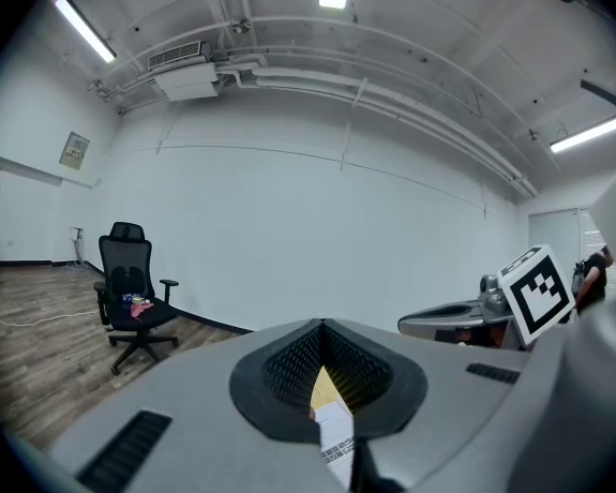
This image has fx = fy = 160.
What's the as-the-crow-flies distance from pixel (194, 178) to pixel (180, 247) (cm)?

About 85.0 centimeters

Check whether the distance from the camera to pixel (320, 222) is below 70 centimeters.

Nope

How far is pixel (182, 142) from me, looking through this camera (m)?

About 1.713 meters

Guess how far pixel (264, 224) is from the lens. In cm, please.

About 172.3 centimeters

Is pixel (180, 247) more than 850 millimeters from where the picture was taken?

Yep

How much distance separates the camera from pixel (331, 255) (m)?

About 1.733 meters

